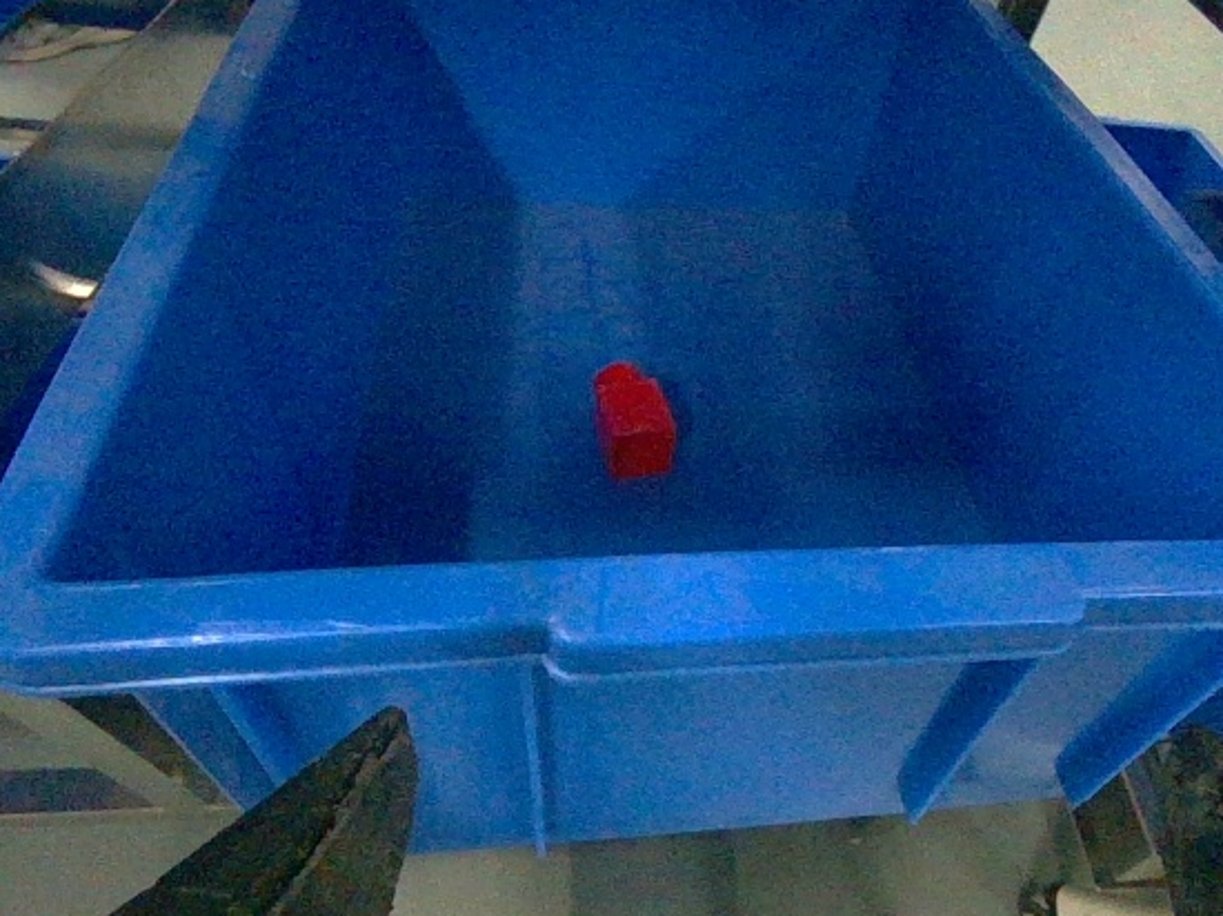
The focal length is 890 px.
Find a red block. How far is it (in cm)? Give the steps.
Location: (634, 416)
Opposite edges: (632, 364), (639, 477)
Apparent size = sqrt((639 - 632)^2 + (477 - 364)^2) = 113 px
Real size ≈ 5.7 cm
Depth = focal length * real size / apparent size = 890 * 5.7 / 113 = 44.9 cm
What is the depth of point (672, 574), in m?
0.19
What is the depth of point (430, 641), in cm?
18.1
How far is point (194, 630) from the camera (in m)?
0.17
